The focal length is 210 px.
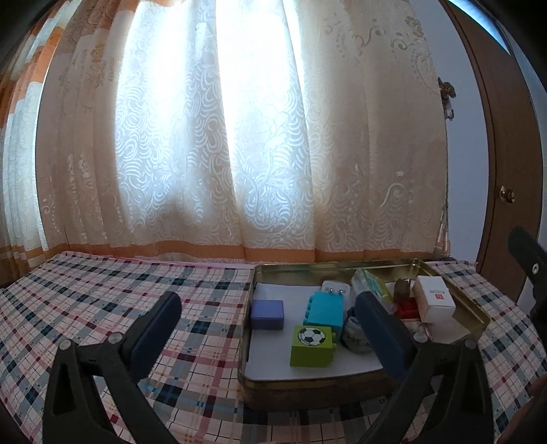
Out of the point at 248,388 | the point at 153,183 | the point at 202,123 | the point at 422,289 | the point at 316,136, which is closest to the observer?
the point at 248,388

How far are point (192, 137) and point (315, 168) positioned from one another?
9.28 inches

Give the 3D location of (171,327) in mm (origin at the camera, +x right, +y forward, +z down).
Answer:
(-46, 86, 45)

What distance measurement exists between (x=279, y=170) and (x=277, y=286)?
19.3cm

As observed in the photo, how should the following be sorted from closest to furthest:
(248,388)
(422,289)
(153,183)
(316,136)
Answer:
(248,388) < (422,289) < (316,136) < (153,183)

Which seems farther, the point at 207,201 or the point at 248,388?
the point at 207,201

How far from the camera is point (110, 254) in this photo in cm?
43.7

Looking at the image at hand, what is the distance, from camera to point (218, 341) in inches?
8.60

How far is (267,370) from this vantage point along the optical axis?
0.575ft

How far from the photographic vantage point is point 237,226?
40.5 cm

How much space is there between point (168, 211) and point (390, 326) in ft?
1.527

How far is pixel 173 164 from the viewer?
39.8 centimetres

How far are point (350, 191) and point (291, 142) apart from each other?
14.0 cm

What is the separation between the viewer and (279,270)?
30.6cm

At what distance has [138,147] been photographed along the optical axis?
355mm

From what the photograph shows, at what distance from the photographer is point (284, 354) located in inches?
7.68

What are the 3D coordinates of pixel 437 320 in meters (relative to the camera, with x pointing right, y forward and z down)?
(0.201, 0.169, 0.103)

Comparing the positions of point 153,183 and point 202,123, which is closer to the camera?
point 202,123

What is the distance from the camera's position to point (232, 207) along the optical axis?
1.277 ft

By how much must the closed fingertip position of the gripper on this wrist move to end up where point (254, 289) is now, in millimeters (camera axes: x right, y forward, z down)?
(-18, 155, 43)

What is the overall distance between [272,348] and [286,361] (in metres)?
0.023

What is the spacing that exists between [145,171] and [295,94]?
33.8cm

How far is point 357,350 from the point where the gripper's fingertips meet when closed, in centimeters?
14.4

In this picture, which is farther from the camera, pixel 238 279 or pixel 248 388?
pixel 238 279

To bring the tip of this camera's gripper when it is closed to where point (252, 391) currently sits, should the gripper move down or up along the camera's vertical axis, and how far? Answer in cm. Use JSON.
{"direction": "down", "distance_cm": 8.0}

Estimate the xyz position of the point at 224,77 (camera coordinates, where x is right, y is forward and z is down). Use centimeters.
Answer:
(-8.1, 30.4, -29.1)

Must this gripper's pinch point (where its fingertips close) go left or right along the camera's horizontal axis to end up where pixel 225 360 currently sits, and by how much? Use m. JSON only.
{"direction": "left", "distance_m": 0.044}
